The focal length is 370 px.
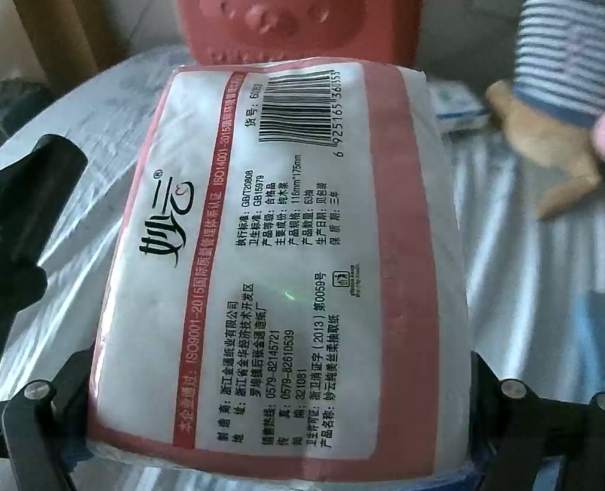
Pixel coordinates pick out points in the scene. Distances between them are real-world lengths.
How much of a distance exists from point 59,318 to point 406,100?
1.030 ft

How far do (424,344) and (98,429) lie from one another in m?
0.075

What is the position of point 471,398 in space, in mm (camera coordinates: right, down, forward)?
(39, 36, 74)

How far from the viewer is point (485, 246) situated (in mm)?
296

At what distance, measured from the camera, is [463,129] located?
1.230 feet

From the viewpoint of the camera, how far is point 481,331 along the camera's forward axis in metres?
0.256

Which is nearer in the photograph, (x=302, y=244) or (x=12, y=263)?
(x=302, y=244)

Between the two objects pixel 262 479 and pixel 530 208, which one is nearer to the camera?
pixel 262 479

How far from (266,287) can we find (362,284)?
20 millimetres

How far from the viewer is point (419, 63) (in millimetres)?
464

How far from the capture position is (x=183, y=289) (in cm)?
7.9

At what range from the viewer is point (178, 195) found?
87mm

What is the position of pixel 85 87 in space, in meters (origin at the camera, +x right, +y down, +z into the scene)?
(-0.353, -0.252, 0.486)

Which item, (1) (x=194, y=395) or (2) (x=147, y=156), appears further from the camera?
(2) (x=147, y=156)

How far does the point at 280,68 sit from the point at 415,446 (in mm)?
107

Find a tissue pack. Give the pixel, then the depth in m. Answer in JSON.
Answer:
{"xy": [283, 255], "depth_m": 0.081}

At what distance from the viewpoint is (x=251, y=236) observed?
8.3 centimetres

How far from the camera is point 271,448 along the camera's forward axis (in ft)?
0.220
